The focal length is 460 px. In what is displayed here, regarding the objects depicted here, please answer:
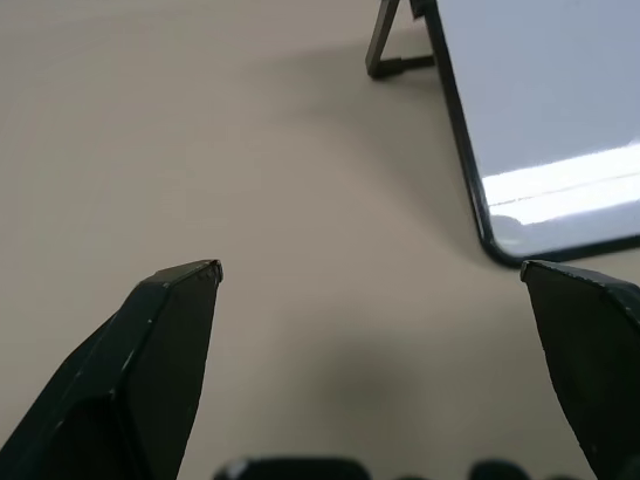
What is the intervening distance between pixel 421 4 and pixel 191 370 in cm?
15.6

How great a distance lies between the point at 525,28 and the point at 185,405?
0.170 meters

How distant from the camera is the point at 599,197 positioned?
157 millimetres

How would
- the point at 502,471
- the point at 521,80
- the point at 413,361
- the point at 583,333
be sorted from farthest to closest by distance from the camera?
the point at 521,80, the point at 413,361, the point at 583,333, the point at 502,471

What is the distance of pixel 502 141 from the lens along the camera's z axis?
162mm

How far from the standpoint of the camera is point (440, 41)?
0.169m

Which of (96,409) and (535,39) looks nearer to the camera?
(96,409)

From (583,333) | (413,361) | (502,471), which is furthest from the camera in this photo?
(413,361)

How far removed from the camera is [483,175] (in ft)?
0.527

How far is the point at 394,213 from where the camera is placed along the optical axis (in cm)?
19.2

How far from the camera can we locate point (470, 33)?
16.8 centimetres

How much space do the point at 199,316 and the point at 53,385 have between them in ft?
0.099

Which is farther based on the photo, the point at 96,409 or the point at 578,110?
the point at 578,110

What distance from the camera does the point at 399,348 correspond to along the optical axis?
13.8 cm

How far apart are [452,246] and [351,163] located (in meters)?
0.065

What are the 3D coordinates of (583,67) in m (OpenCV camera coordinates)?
(0.096, -0.063, 0.163)

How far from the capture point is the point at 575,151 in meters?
0.160

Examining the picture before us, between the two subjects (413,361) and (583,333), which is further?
(413,361)

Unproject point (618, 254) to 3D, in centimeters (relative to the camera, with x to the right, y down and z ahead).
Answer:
(10.6, 0.5, 16.0)

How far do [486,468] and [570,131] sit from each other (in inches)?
5.61

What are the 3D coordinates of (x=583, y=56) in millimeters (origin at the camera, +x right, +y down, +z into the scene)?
(96, -67, 164)

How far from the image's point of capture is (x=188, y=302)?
82 mm
